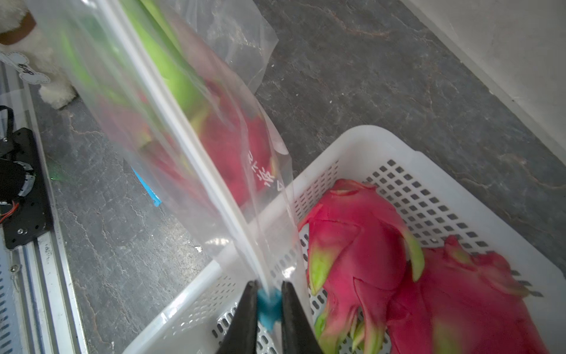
<question>Moving the white perforated basket at (x=368, y=131) horizontally to reach the blue zip slider at (x=269, y=306): right or left?
a) left
b) right</question>
<answer>a</answer>
<question>After the gripper moves 2.2 inches in its pointing direction, are the fingertips short of the point level with the white perforated basket at (x=368, y=131)?
a) No
b) Yes</question>
<answer>b</answer>
<question>If the white perforated basket at (x=368, y=131) stays put, does the blue zip slider at (x=269, y=306) need a nudge closer to the camera or farther from the camera to meet it?
a) closer
b) farther</question>
<answer>b</answer>
